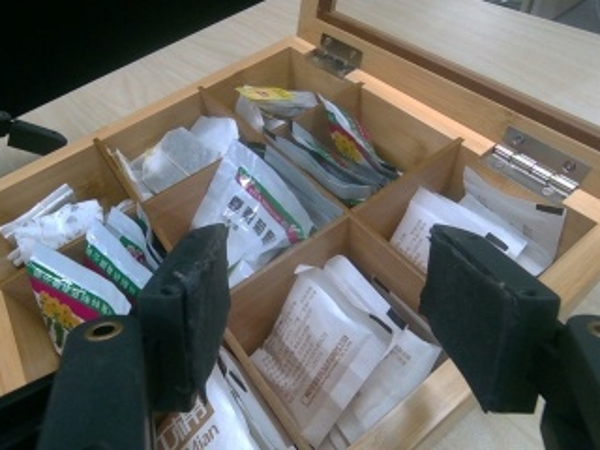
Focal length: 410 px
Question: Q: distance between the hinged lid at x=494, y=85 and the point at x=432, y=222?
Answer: 71 millimetres.

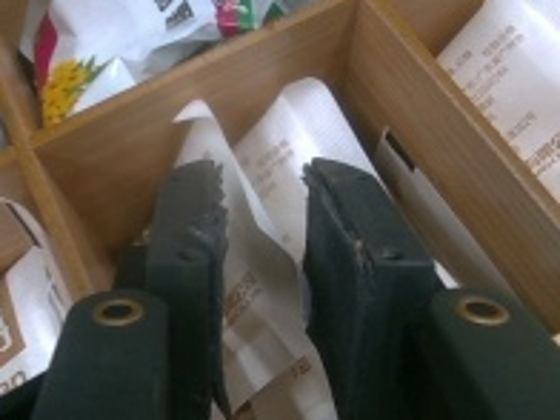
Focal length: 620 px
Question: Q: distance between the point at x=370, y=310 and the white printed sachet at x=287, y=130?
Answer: 65 millimetres.

